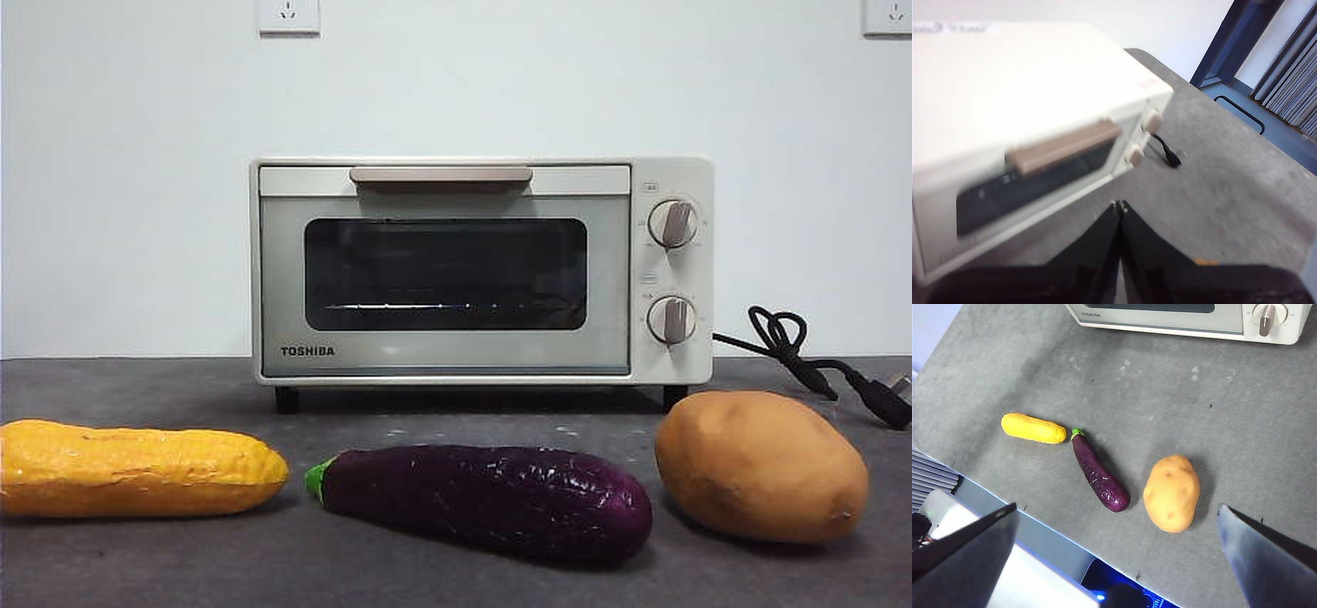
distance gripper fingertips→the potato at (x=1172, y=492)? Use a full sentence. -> The distance separating the potato at (x=1172, y=492) from the fingertips is 19.9 centimetres.
